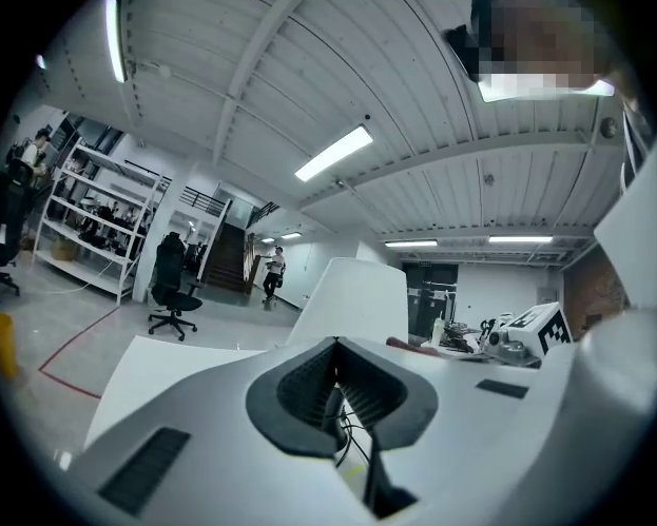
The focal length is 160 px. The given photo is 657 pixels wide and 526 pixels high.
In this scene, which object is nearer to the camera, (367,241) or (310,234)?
(367,241)

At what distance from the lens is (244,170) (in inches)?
103.17

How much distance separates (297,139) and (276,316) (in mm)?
3248

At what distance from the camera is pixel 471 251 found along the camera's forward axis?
2892 millimetres

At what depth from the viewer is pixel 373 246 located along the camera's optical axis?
3.792 metres

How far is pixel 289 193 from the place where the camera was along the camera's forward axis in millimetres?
3176

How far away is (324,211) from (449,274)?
11.967 feet

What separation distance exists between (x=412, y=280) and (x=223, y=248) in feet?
19.335

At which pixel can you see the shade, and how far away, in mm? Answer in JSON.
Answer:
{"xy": [353, 300], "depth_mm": 214}

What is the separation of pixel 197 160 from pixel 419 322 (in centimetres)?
621.5

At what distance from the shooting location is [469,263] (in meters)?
3.306

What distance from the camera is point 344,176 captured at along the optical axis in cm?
233.1

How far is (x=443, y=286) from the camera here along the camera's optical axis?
145.42 inches

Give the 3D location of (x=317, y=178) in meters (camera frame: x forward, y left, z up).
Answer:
(2.528, 0.184, 1.437)

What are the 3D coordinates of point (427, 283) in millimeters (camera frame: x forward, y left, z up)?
(4009, -2764, -565)

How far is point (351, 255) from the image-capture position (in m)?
3.478

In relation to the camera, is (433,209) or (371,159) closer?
(371,159)

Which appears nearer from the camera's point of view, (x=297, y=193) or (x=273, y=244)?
(x=297, y=193)
